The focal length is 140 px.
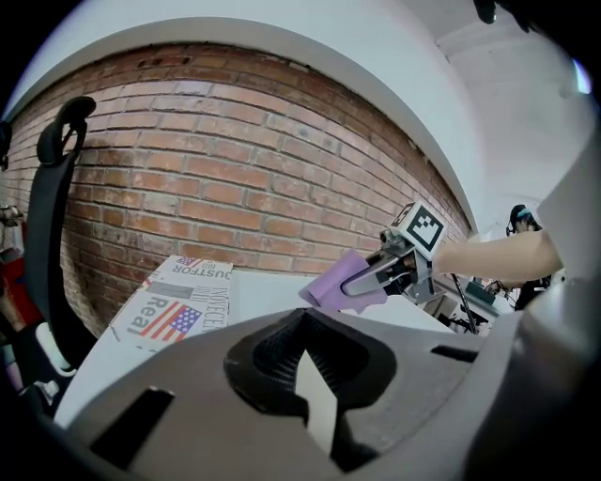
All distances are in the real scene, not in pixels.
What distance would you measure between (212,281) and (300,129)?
46.8 centimetres

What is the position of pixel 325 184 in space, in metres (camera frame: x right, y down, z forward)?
(0.076, -0.177, 0.436)

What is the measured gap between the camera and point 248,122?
313mm

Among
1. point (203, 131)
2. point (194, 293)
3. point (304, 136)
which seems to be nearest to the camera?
point (194, 293)

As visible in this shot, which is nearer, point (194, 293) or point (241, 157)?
point (194, 293)

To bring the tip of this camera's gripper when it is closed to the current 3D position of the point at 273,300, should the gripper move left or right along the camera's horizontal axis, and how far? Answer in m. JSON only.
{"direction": "left", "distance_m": 0.075}

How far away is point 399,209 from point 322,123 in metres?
0.506

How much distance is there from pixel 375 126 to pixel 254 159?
48.6 cm

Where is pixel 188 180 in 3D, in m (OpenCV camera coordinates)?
(-0.302, -0.156, 0.303)

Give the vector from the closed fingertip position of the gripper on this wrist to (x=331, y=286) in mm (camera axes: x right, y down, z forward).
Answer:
(40, 23, 113)

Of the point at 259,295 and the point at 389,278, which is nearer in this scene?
the point at 389,278

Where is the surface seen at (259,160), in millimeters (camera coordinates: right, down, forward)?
(-116, -219, 354)

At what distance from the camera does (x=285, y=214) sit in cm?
41.8

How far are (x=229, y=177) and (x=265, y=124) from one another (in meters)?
0.182

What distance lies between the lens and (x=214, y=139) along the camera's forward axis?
0.977ft

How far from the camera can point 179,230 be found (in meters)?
0.325

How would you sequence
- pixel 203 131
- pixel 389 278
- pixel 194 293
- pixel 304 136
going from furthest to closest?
pixel 304 136
pixel 203 131
pixel 194 293
pixel 389 278

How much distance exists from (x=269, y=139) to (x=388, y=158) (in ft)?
1.584

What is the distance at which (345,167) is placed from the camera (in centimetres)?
44.3

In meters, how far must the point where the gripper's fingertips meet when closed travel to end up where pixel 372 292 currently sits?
0.167

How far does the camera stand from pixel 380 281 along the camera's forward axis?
0.636ft

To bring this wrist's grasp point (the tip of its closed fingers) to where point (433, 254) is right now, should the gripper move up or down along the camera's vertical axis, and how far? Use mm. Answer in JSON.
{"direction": "up", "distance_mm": 32}

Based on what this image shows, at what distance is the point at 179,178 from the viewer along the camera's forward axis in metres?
0.293

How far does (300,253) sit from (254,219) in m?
0.186

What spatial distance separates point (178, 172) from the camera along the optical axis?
0.943 feet

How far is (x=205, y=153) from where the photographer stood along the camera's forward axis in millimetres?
300

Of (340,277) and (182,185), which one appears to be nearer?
(340,277)
